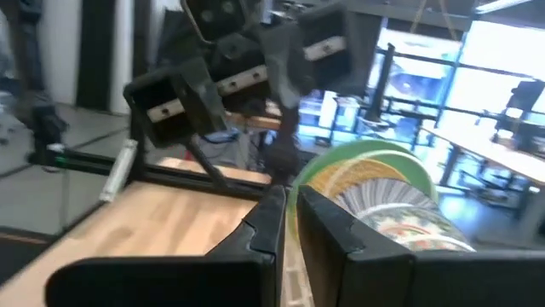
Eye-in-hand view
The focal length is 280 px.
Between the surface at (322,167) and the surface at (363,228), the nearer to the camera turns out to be the surface at (363,228).
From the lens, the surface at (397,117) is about one hundred sixty inches away.
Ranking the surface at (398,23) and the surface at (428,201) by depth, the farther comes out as the surface at (398,23).
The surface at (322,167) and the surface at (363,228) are fifteen inches apart.
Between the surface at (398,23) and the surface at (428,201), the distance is one hundred sixty-seven inches.
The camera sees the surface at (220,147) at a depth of eighty inches.
